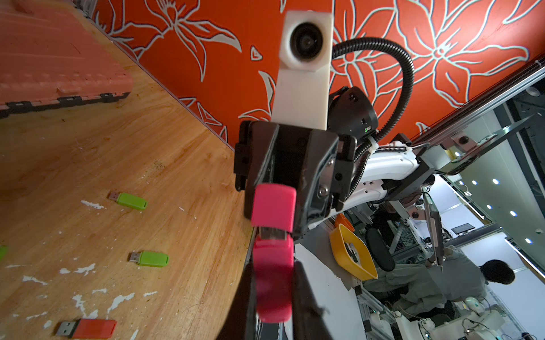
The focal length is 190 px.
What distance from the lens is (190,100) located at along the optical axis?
2.246 ft

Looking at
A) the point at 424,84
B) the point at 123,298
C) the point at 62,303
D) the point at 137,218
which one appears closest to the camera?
the point at 62,303

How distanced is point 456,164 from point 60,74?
918mm

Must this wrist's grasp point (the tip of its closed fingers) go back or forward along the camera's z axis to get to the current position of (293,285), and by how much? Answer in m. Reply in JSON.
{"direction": "back", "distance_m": 0.022}

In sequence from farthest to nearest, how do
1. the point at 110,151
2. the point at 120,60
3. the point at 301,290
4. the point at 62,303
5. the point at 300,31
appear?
the point at 120,60 → the point at 110,151 → the point at 62,303 → the point at 300,31 → the point at 301,290

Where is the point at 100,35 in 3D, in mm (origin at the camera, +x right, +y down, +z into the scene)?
(-476, -328, 517)

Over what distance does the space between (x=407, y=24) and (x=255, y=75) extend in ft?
1.476

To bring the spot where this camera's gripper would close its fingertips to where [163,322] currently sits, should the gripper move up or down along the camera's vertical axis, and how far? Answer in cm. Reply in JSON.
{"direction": "down", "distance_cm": 16.8}

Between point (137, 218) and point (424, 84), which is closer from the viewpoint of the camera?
point (137, 218)

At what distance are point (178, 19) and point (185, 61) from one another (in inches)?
4.15

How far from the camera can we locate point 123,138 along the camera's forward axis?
0.399m

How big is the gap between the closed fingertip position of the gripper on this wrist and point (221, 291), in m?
0.341

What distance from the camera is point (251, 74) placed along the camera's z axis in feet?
2.048

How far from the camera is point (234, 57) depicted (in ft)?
1.984

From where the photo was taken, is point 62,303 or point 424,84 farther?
point 424,84

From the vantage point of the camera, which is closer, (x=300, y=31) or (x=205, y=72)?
(x=300, y=31)

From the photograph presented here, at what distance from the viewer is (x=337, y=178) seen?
17.5cm

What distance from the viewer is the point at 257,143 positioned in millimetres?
130

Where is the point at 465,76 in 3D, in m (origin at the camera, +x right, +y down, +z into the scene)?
(0.569, -0.246, 0.569)

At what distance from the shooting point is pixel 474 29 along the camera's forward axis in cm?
51.3

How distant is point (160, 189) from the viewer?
1.293ft

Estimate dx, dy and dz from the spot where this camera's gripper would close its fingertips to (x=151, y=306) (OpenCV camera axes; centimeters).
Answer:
(-18.4, 14.6, 18.6)

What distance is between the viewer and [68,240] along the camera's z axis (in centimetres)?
25.8

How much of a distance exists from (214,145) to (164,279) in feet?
1.249

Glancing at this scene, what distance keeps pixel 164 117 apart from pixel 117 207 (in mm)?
273

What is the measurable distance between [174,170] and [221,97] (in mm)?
328

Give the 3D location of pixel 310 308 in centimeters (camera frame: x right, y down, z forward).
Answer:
(1.1, 4.4, 6.2)
